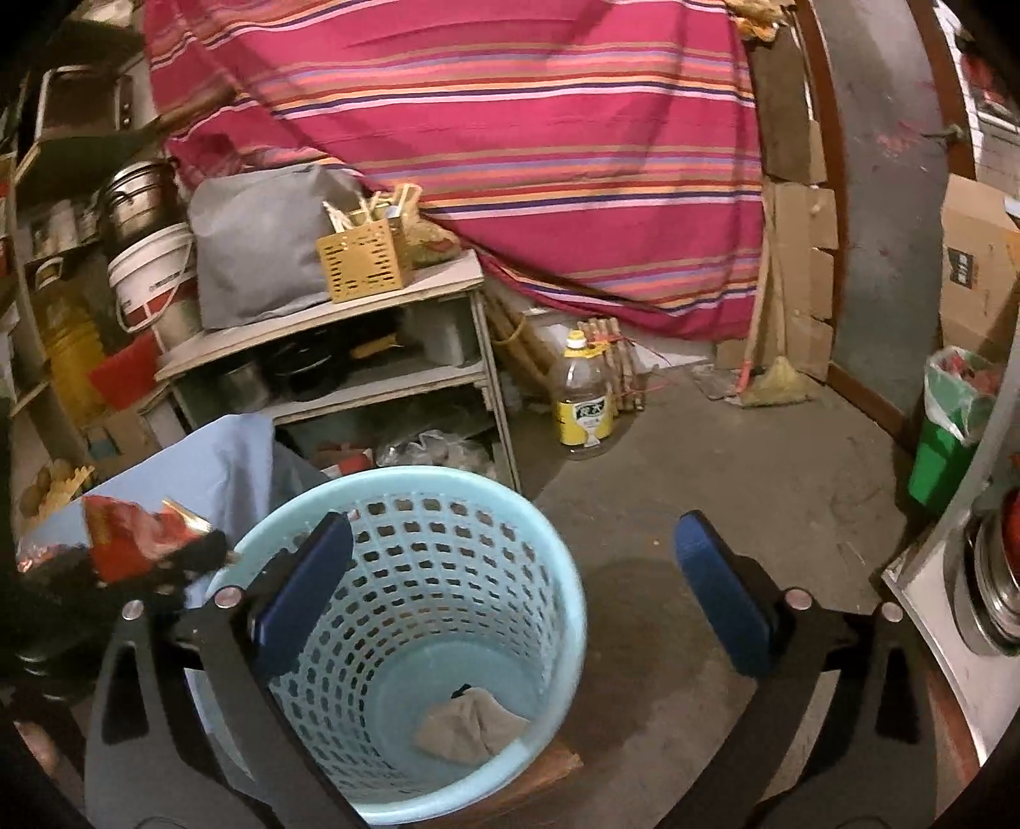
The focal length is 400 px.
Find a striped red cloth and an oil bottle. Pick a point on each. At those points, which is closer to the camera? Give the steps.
Striped red cloth: pixel (586, 139), depth ≈ 83.9 cm
Oil bottle: pixel (579, 384), depth ≈ 97.3 cm
Compare the depths: 83.9 < 97.3
Answer: striped red cloth
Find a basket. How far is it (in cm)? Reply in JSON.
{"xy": [366, 260], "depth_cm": 63.6}
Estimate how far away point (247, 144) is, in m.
0.704
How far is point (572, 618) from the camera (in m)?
0.171
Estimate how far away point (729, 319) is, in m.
1.191
